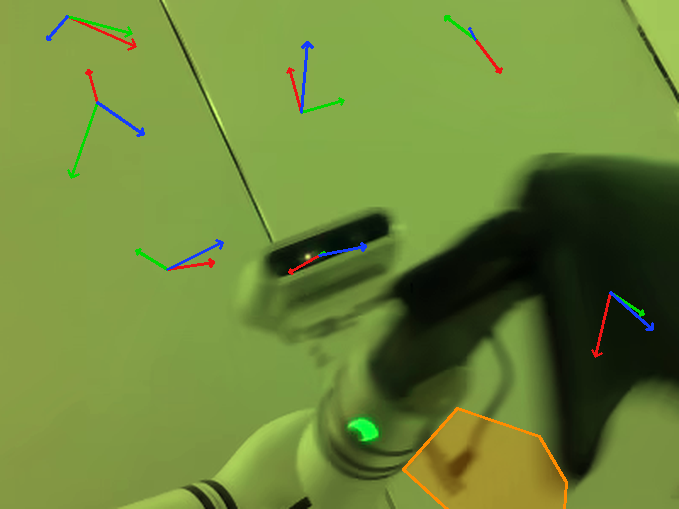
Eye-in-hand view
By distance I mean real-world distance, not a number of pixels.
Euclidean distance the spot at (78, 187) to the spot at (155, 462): 22.9 cm
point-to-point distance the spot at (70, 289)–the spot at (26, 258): 4.2 cm
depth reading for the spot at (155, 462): 78.5 cm
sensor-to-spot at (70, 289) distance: 82.2 cm
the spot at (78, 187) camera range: 84.7 cm
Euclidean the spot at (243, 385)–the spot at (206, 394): 2.9 cm
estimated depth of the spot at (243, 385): 80.6 cm
